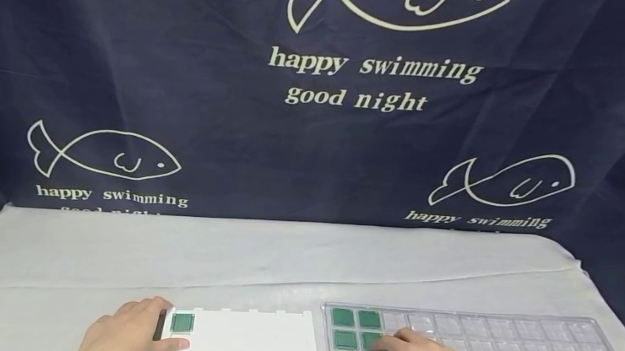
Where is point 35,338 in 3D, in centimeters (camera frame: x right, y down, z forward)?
(-35.1, 22.8, 43.7)

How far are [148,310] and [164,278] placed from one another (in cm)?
12.4

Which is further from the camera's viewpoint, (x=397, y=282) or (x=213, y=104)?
(x=397, y=282)

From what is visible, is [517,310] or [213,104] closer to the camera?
[213,104]

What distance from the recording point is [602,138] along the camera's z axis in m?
0.66

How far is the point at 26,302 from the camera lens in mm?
483

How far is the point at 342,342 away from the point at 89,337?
31.7 cm

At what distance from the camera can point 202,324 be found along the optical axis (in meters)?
0.49

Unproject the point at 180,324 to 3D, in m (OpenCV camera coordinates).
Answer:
(-0.172, 0.218, 0.484)

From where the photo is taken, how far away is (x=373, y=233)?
2.339 ft

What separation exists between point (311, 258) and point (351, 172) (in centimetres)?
16.3

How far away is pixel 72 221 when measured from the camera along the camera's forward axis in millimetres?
633

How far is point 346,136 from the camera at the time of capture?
58.5cm

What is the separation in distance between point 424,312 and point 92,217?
1.861 feet

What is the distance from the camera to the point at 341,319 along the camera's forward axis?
0.55m

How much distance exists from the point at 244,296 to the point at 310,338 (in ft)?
0.37

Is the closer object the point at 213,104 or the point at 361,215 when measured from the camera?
the point at 213,104

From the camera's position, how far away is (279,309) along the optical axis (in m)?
0.53

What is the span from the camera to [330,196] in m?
0.66

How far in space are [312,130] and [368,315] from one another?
0.30m

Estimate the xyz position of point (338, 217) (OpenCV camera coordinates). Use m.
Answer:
(0.045, 0.081, 0.699)
